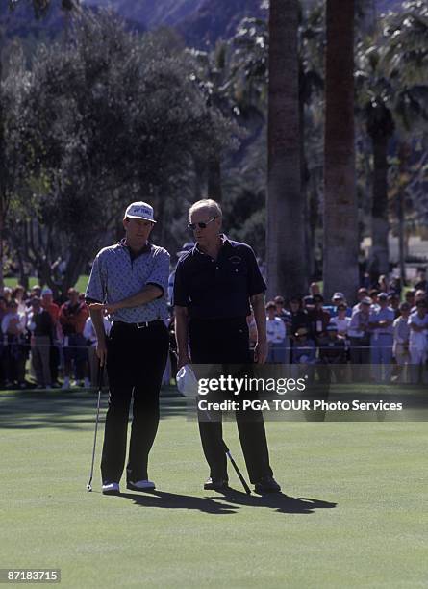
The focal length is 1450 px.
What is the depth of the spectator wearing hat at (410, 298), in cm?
2578.9
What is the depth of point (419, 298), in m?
25.188
